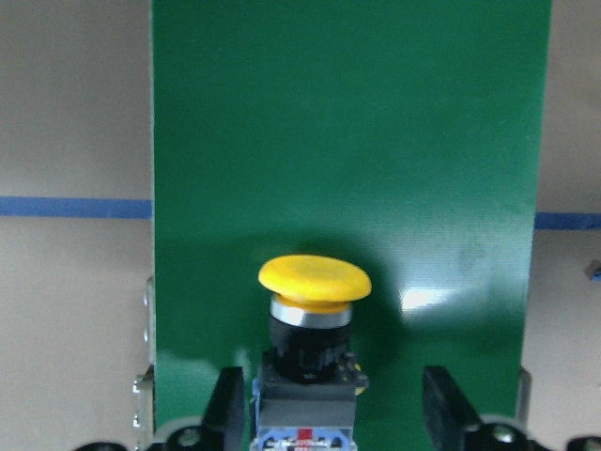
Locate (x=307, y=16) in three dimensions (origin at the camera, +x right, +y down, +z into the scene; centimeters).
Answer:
(0.1, -7.6, 15.7)

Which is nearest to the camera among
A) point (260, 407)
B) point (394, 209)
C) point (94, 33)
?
point (260, 407)

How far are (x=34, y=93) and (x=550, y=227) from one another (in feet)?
0.96

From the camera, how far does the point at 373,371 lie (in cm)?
17.7

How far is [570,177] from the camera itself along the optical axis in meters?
0.25

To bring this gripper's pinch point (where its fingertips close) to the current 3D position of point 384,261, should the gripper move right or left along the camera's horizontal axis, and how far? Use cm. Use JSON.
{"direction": "right", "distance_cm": 2.0}

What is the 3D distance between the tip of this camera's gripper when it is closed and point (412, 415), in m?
0.04

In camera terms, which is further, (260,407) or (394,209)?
(394,209)

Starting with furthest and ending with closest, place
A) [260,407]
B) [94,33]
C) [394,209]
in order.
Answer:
[94,33] → [394,209] → [260,407]

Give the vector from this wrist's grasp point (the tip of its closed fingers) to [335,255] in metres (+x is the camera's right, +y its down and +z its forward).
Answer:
(0.000, -0.047, 0.009)

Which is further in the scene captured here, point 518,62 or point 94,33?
point 94,33

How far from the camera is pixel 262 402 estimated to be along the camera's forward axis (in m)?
0.15

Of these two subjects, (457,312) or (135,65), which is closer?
(457,312)

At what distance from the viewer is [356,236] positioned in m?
0.17

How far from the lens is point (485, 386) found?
0.18 metres

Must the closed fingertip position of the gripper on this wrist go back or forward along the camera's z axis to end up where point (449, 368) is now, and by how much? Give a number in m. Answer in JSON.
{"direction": "forward", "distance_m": 0.020}

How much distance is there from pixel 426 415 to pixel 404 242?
63mm

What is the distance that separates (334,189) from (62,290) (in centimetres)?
16.2

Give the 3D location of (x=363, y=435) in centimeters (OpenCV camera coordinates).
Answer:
(2.5, 8.8, 18.1)

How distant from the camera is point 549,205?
25.4 centimetres

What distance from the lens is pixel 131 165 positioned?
227 mm

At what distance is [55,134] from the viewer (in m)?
0.22

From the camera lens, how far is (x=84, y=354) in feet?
0.78

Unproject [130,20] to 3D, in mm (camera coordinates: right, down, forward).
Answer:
(-88, -103, 218)

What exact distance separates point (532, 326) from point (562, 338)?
2.2 centimetres

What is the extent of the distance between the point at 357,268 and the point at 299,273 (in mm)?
25

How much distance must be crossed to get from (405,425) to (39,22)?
255mm
